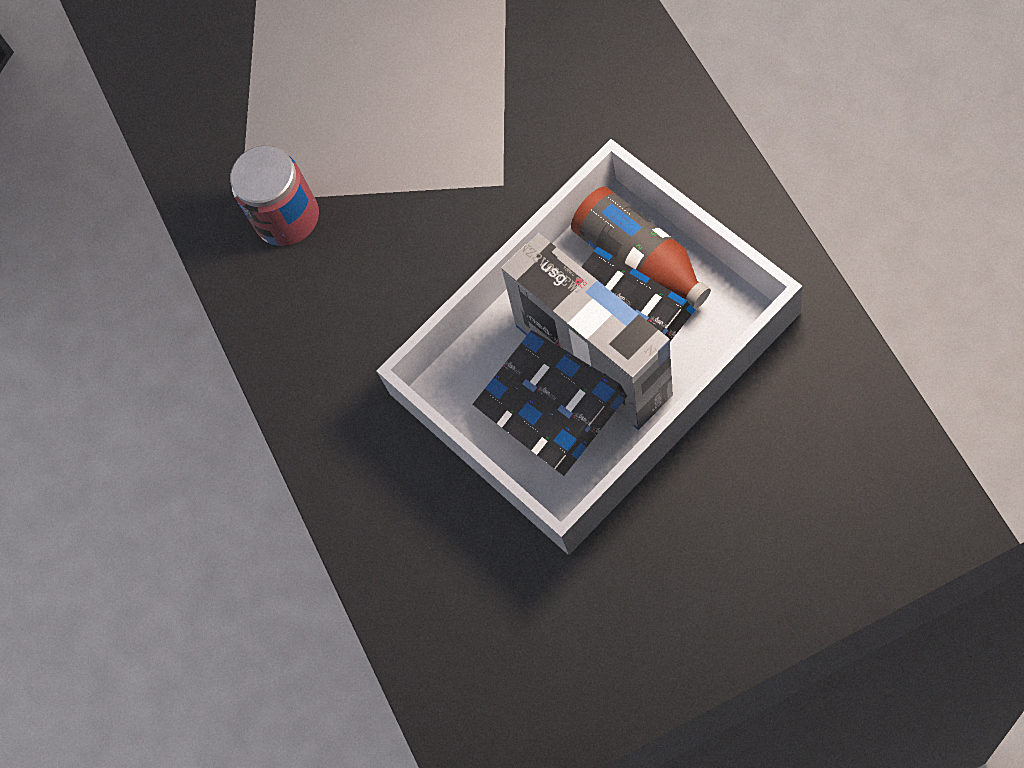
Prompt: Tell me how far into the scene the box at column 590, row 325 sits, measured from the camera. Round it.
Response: 6ft

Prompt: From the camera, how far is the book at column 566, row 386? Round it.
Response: 6ft

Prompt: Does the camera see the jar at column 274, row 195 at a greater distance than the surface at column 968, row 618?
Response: yes

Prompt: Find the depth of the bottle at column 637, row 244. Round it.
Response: 6ft

